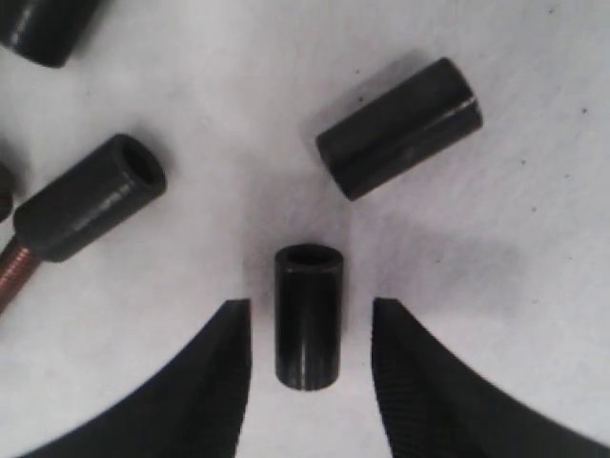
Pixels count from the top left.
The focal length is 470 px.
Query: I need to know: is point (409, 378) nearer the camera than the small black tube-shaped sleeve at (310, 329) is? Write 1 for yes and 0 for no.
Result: 1
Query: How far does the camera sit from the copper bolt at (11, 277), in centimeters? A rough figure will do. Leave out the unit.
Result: 12
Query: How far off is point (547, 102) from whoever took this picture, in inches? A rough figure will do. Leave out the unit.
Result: 5
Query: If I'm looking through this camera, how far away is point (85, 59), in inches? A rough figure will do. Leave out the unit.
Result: 5
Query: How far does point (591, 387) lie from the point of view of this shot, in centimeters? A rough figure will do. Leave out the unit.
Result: 13
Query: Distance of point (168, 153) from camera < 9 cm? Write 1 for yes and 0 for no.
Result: 0
